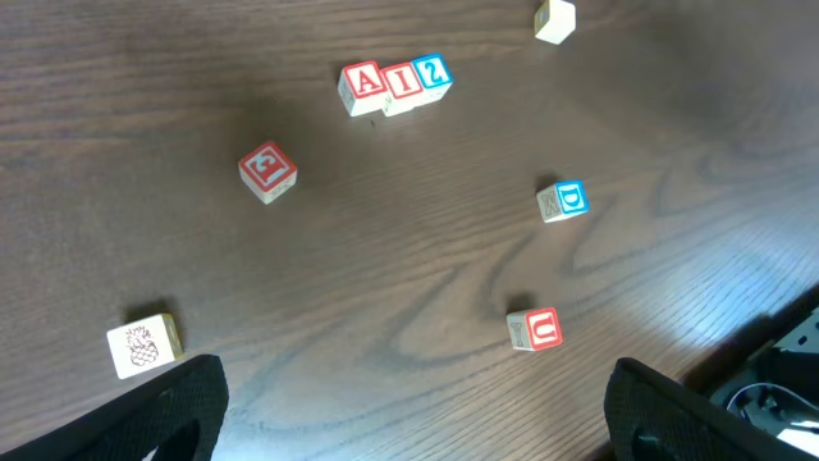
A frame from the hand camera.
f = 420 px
<question>how much left or right till im lined up with the block at (x=143, y=343)
Use centimeters.</question>
<answer>16.4 left</answer>
<question>Measured only along the gripper's pointing direction, how far away from the fingertips is the block at (x=143, y=343) (centimeters)?</question>
<answer>12.5</answer>
